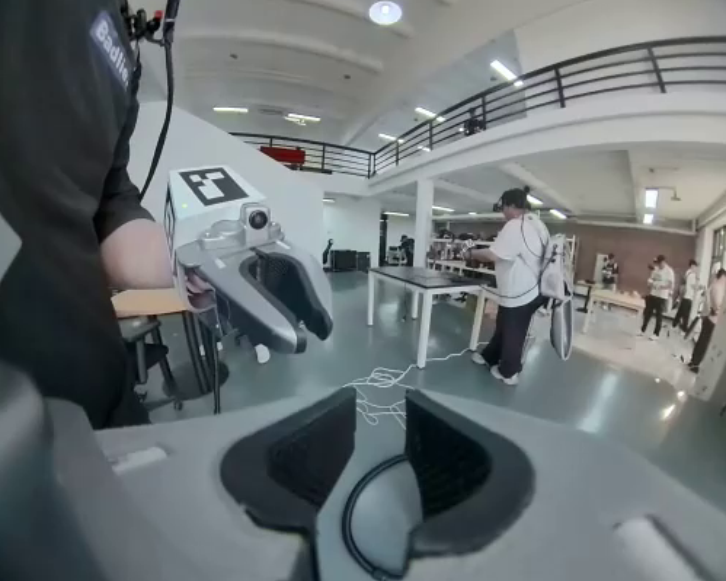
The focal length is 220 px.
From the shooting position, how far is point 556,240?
1.067 metres

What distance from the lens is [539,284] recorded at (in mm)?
1216

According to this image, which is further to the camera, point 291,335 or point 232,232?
point 232,232

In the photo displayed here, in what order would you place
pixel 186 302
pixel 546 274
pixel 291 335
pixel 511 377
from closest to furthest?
1. pixel 291 335
2. pixel 186 302
3. pixel 546 274
4. pixel 511 377

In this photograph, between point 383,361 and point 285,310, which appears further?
point 383,361

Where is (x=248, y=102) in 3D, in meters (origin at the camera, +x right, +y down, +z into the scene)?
(-3.451, -5.346, 4.801)

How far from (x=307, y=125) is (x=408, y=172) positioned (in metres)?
5.057

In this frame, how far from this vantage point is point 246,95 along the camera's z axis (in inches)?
177.01

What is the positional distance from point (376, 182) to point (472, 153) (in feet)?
8.670

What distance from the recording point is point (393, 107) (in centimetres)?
423.9

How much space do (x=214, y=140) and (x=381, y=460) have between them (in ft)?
13.718

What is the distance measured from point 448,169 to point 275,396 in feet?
11.415

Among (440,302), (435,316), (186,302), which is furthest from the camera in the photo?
(440,302)

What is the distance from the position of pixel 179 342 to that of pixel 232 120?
7404mm

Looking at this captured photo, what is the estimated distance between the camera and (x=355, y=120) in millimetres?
5535

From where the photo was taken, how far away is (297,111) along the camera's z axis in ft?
17.917

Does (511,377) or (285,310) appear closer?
(285,310)

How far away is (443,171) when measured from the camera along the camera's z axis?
9.834 feet

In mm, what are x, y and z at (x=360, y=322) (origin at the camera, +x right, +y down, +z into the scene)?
(-36, 374, 2560)

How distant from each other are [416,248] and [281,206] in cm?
244.4

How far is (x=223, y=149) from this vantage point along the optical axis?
269.1cm

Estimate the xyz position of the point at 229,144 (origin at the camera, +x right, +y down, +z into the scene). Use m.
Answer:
(-2.090, -2.180, 2.725)

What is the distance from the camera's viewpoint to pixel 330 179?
15.219 ft
